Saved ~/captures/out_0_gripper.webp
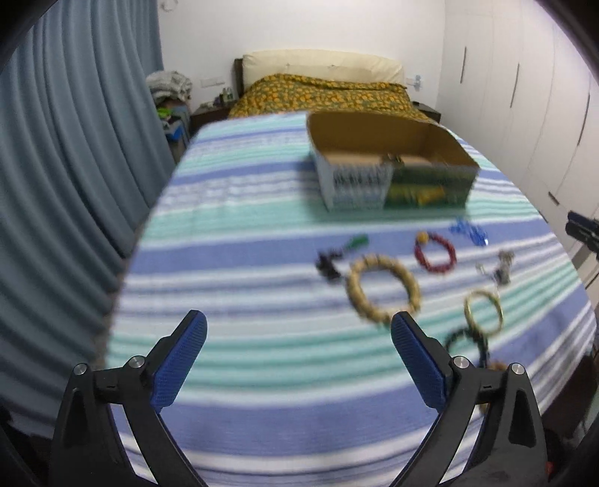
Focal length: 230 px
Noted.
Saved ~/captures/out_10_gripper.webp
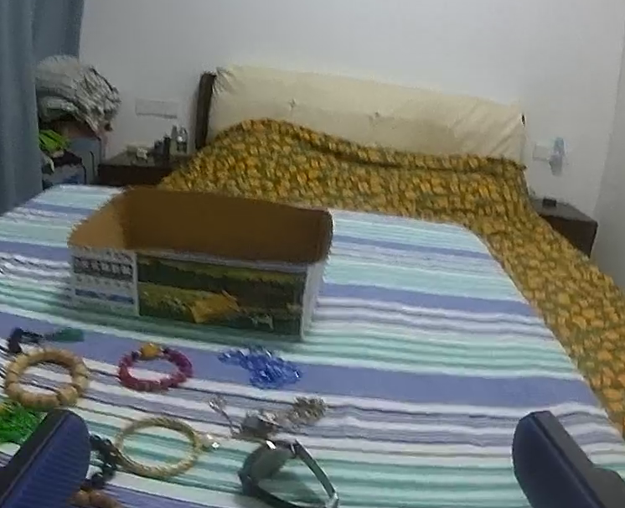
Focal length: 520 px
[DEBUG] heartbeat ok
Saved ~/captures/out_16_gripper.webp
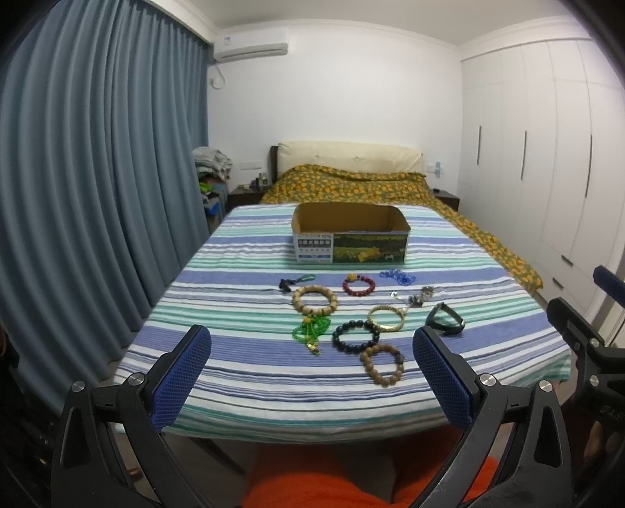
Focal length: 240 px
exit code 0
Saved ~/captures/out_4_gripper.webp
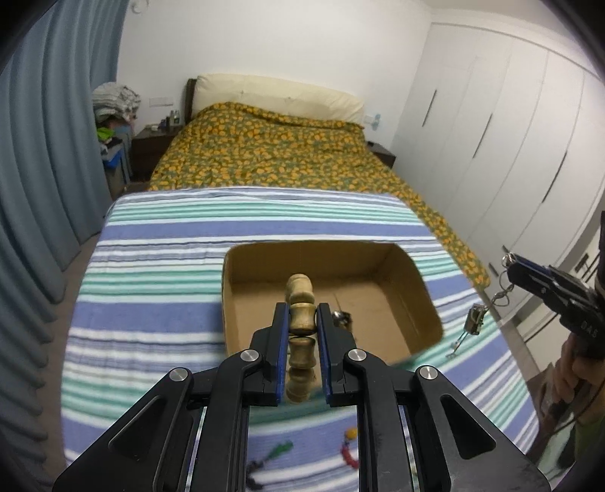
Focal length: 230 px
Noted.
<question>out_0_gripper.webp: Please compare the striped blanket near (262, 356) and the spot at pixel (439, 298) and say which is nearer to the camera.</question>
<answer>The striped blanket near (262, 356), I think.</answer>
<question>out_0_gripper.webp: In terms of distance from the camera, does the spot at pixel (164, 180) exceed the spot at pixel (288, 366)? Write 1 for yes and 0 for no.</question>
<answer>1</answer>
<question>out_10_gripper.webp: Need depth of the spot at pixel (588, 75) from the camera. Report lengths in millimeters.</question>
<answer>Approximately 2588 mm.</answer>
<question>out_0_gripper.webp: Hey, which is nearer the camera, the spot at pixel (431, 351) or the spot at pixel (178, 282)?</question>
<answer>I'd say the spot at pixel (431, 351).</answer>
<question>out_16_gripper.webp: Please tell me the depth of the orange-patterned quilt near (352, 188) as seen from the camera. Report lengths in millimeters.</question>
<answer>Roughly 2292 mm from the viewpoint.</answer>
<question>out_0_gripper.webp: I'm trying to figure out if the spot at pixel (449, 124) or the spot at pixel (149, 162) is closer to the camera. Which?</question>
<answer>The spot at pixel (149, 162).</answer>
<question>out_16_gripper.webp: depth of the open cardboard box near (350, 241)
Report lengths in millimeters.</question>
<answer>The depth is 550 mm.</answer>
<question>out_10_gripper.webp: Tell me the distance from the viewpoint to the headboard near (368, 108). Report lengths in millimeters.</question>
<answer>I'd estimate 2523 mm.</answer>
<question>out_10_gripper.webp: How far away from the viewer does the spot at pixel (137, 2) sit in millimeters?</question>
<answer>The camera is 2514 mm from the spot at pixel (137, 2).</answer>
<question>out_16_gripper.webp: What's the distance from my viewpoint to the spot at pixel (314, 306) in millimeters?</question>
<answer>444 mm, roughly.</answer>
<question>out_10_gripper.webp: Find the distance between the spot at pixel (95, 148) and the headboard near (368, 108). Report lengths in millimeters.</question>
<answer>Straight line: 1448 mm.</answer>
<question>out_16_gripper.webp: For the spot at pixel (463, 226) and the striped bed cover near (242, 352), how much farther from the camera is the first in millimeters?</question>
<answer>Something like 1204 mm.</answer>
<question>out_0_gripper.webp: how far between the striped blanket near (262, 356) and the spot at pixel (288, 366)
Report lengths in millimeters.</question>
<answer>About 26 mm.</answer>
